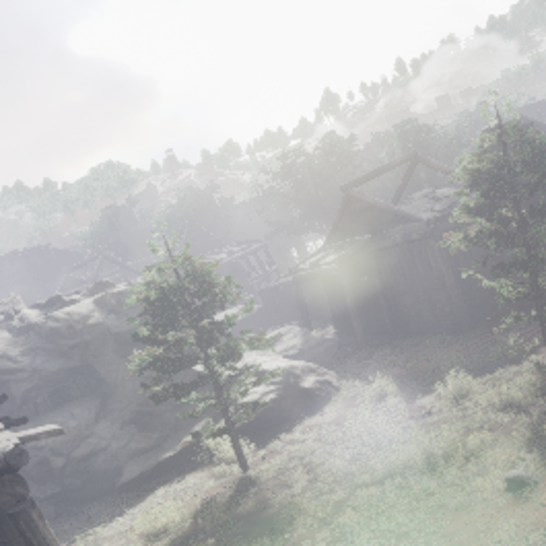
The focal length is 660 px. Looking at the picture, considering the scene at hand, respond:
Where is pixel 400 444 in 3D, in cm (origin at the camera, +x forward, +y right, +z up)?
(1948, 398, -529)

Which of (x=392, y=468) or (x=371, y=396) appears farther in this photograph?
(x=371, y=396)

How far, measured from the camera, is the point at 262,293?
4656 centimetres

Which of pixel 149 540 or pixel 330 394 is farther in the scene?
pixel 330 394

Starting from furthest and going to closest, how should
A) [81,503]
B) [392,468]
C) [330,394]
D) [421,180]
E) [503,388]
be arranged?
[421,180], [330,394], [81,503], [503,388], [392,468]

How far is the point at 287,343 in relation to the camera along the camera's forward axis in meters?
33.1

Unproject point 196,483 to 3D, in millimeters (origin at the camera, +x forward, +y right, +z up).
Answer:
(21931, -2443, -7110)

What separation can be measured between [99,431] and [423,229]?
1628 cm

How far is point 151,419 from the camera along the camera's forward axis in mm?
26007

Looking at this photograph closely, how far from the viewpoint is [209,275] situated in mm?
20475

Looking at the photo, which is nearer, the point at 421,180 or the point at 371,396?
the point at 371,396

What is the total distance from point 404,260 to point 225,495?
1582cm

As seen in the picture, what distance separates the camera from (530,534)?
41.7 feet

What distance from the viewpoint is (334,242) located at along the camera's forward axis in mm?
36213

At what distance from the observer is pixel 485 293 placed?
100.0 ft

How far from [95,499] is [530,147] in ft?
62.7

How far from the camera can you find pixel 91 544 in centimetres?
1954

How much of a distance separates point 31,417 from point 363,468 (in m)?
13.8

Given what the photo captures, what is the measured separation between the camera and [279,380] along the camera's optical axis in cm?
2585

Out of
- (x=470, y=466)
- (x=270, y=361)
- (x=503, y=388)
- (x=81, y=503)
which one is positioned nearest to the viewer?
(x=470, y=466)

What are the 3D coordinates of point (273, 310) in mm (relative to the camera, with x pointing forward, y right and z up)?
(46257, 261, -2777)

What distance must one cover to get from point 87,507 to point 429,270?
17.6m

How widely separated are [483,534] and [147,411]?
622 inches
